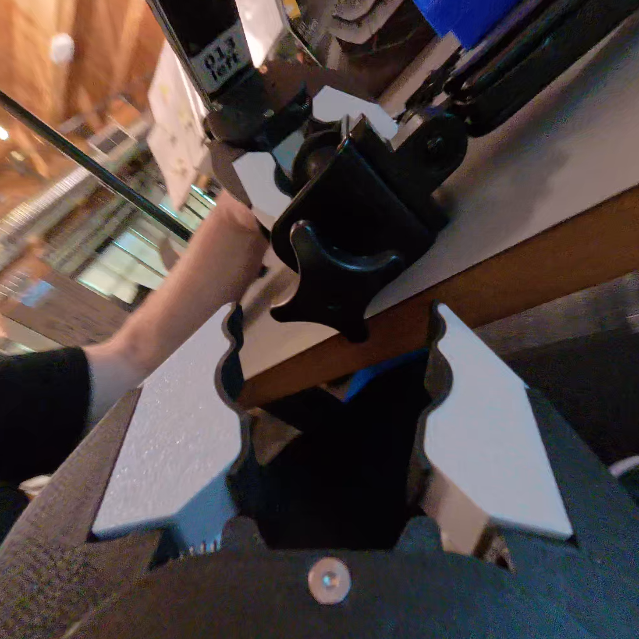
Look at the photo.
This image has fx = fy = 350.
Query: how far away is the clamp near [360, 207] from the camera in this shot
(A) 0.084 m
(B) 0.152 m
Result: (B) 0.152 m
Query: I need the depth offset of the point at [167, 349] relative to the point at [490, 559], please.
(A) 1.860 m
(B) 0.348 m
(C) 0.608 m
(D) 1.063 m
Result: (B) 0.348 m
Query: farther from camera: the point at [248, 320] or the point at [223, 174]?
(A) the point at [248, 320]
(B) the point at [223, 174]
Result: (A) the point at [248, 320]
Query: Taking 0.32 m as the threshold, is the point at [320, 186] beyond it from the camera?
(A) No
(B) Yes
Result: (A) No
